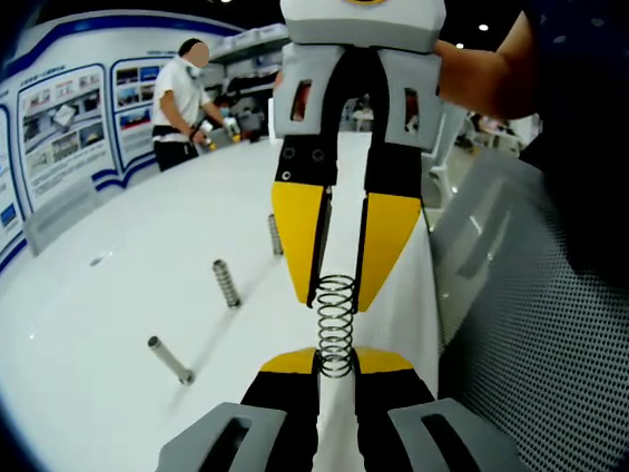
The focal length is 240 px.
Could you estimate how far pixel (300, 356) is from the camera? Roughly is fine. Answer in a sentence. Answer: Its depth is about 9 cm.
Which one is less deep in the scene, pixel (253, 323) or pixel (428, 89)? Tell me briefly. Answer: Pixel (428, 89), by the look of it.
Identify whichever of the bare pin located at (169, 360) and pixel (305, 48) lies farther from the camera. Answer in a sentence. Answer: That's the bare pin located at (169, 360).
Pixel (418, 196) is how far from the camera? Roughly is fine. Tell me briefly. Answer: Close to 8 cm.
